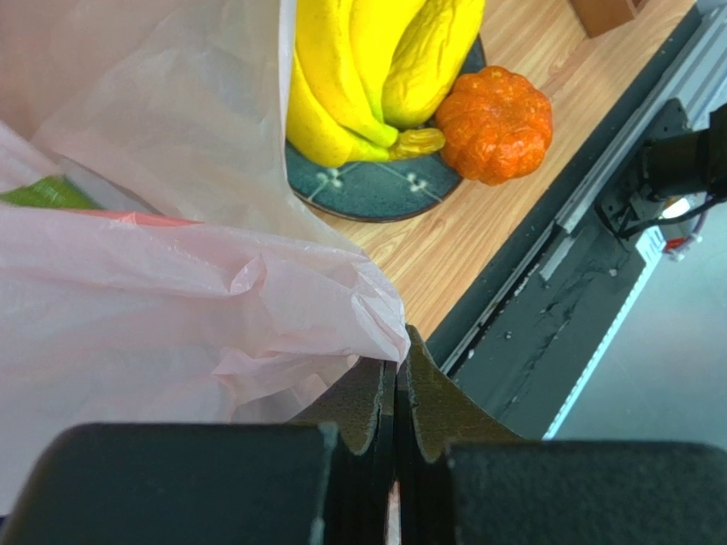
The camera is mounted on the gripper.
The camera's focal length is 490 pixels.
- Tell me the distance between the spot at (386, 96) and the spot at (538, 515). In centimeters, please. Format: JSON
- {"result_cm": 31.5}
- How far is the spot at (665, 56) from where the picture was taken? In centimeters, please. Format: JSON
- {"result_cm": 55.8}
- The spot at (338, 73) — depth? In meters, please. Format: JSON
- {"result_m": 0.265}
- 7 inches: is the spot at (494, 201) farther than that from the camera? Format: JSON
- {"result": true}
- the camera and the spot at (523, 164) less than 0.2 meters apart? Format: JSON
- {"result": false}
